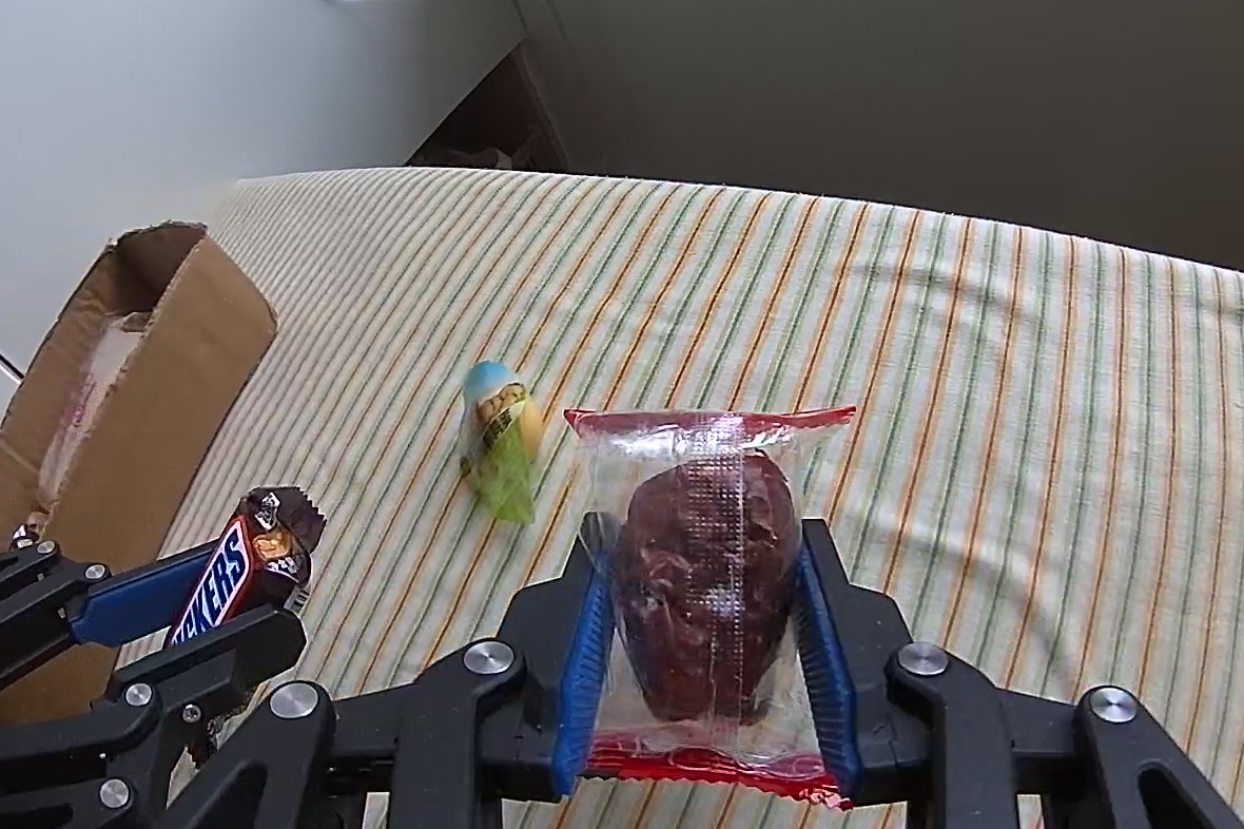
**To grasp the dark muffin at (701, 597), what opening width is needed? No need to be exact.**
roughly 1 inch

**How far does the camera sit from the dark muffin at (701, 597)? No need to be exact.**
Its depth is about 4 inches.

